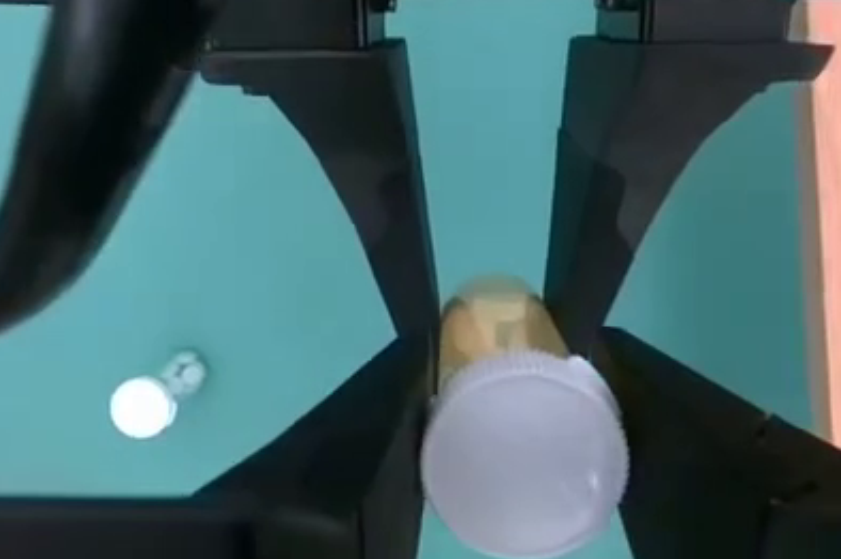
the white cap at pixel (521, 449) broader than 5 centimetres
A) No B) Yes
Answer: A)
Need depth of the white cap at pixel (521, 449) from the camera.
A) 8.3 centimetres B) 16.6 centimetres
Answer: A)
